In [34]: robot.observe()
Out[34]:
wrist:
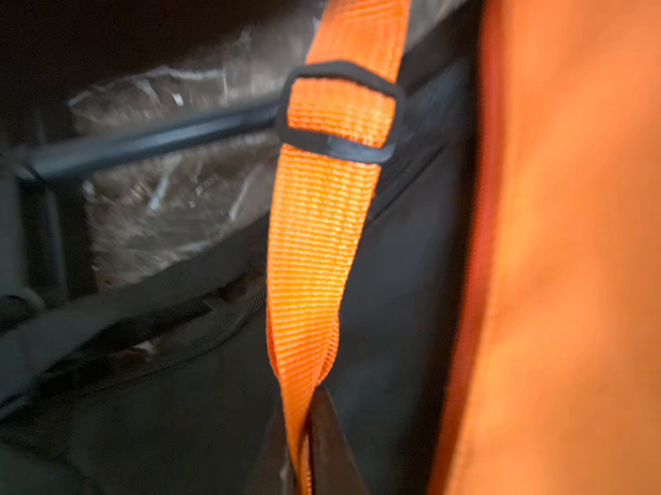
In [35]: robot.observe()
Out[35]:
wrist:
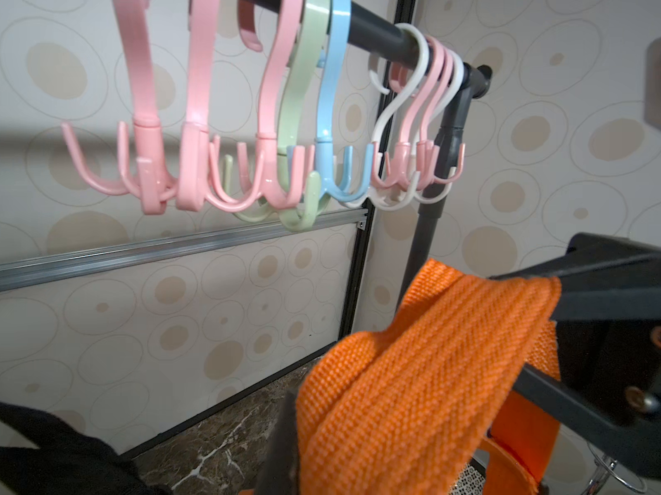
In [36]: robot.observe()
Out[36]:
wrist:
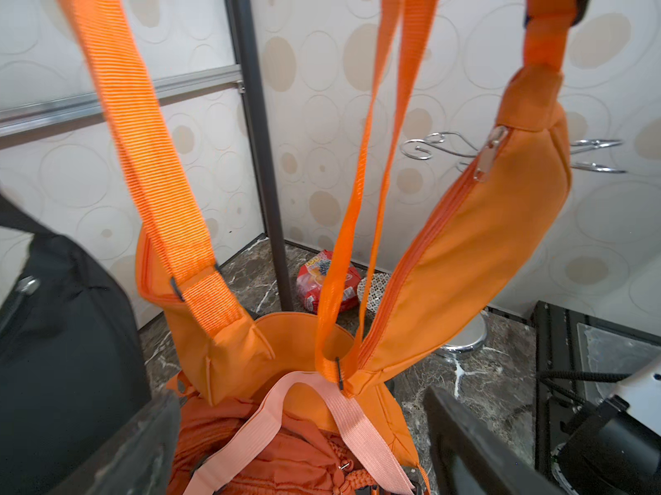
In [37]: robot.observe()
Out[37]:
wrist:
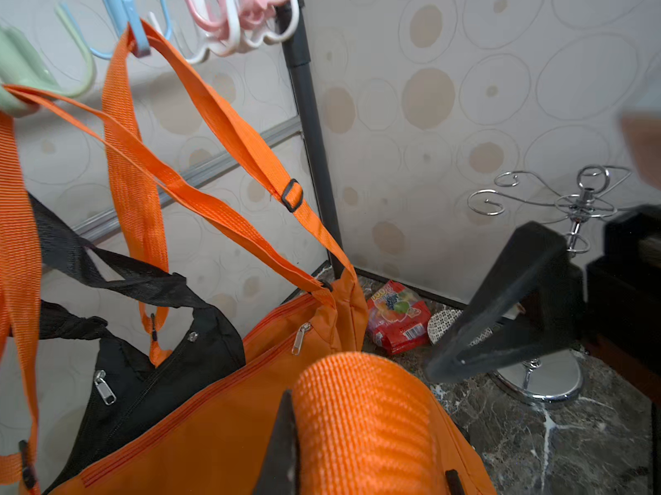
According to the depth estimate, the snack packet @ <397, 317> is 25.8 inches from the camera.
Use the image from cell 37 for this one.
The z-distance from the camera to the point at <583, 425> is 19.0 inches.
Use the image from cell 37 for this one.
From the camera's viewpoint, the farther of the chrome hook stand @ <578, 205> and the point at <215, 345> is the chrome hook stand @ <578, 205>.
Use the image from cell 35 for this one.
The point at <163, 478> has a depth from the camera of 20.2 inches.
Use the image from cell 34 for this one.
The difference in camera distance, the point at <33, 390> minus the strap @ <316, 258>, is 1.2 inches.
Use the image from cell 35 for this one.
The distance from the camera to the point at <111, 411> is 20.2 inches.
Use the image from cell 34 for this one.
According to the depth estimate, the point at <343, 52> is 2.9 inches from the camera.
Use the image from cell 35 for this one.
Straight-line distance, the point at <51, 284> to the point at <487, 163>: 32.2 inches.
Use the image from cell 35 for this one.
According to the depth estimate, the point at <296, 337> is 33.2 inches from the camera.
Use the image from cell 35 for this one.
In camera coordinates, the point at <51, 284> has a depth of 14.9 inches.
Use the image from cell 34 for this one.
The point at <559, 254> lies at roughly 3.6 inches from the camera.
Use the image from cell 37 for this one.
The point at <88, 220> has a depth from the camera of 17.1 inches.
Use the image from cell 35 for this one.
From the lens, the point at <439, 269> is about 4.4 inches away.
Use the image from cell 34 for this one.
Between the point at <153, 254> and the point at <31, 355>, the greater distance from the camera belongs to the point at <153, 254>.
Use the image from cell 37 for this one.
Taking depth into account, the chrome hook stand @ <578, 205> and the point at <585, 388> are 13.0 inches apart.
